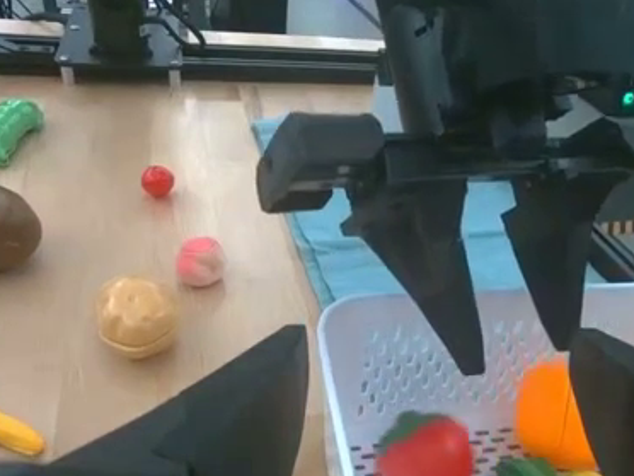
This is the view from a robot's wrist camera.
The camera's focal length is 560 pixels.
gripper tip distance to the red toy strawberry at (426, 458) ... 15.2 cm
